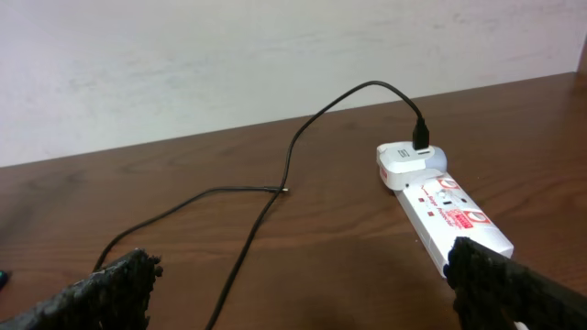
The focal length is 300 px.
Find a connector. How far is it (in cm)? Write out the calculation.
Location: (420, 136)
Endpoints: (420, 117), (420, 148)
Size in the image = 148 - 117 = 31 px
True size ≈ 3.5 cm
Distance = focal length · true size / size in the image = 300 · 3.5 / 31 = 33.9 cm
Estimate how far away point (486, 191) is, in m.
0.34
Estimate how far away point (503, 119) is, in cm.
46.9
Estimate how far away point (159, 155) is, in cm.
57.0
